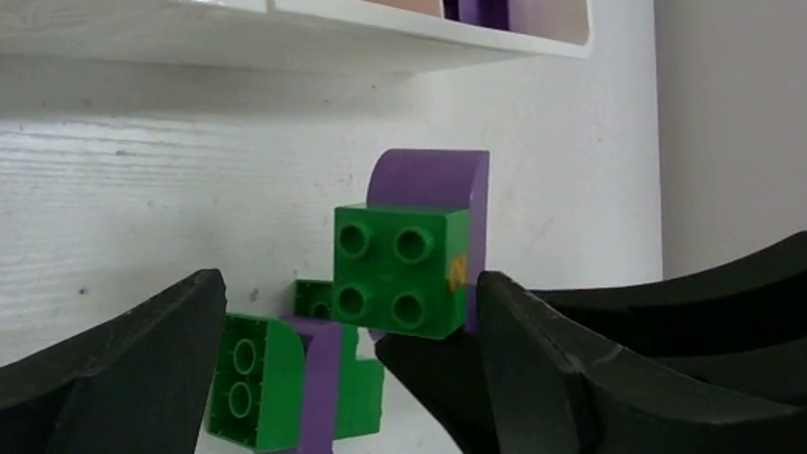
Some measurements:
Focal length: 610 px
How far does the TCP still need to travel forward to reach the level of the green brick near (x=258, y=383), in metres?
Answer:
0.012 m from the fingertips.
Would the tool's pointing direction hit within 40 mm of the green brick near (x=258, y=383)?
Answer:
nope
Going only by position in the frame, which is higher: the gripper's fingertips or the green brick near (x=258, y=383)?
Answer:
In the frame, the gripper's fingertips appear higher than the green brick near (x=258, y=383).
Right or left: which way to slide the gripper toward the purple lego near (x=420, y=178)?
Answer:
Should be right.
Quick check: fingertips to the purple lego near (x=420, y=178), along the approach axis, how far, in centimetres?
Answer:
Looks like 3.5 cm.
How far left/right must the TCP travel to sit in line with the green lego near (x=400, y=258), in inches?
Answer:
Something like 0.4 in to the right.
